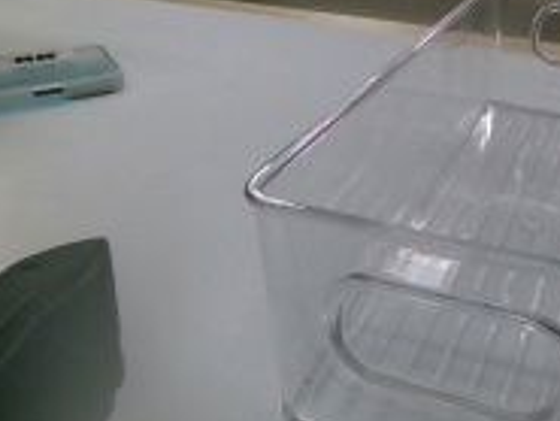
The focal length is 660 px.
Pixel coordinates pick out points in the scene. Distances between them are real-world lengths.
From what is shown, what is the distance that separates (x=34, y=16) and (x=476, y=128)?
388 millimetres

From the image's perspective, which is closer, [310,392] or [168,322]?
[310,392]

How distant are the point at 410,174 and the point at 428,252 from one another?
12.3 centimetres

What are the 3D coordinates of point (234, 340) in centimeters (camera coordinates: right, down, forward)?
(-1.4, 4.2, 21.5)

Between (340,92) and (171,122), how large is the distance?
100 millimetres

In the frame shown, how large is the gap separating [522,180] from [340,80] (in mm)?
156

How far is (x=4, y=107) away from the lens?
1.285ft

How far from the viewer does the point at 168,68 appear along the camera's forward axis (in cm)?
43.8

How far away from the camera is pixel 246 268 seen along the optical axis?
24.7 cm

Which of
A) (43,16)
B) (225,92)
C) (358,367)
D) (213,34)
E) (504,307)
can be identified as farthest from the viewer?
(43,16)

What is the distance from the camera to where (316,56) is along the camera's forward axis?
1.458ft

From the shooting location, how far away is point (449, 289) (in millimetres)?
132

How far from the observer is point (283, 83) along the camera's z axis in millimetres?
408

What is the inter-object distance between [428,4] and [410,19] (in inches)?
2.35

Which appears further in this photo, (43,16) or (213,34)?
(43,16)

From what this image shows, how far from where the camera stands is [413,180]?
0.252 meters

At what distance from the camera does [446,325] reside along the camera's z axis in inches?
8.09

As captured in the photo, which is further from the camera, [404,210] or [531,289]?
[404,210]

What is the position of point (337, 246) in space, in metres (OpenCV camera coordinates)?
(0.013, 0.008, 0.141)

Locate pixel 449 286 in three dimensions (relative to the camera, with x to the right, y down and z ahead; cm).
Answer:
(3.5, 1.6, 13.2)

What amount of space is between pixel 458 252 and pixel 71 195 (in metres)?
0.218

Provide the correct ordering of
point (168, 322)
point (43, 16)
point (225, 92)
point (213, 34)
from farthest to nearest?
point (43, 16), point (213, 34), point (225, 92), point (168, 322)

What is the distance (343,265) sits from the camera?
0.143 m
